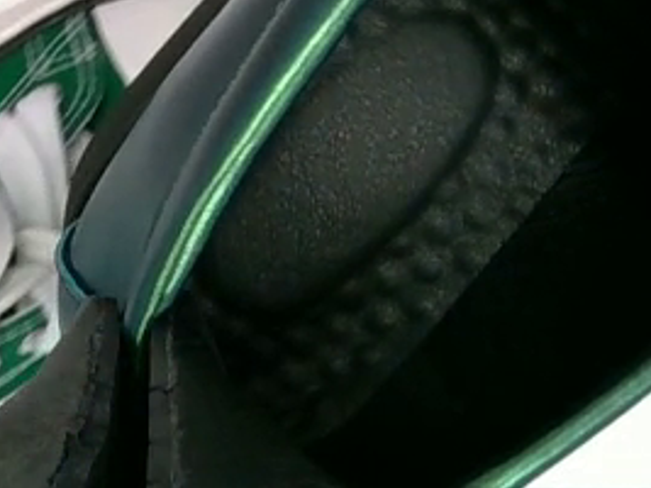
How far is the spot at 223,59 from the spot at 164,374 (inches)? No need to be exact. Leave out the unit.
2

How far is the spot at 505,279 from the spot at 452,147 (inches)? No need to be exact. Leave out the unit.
1

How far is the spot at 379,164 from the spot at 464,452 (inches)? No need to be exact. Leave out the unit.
2

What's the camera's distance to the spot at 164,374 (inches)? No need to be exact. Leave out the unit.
4

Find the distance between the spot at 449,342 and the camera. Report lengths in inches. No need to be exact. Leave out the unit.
7

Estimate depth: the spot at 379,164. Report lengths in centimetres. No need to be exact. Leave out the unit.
19

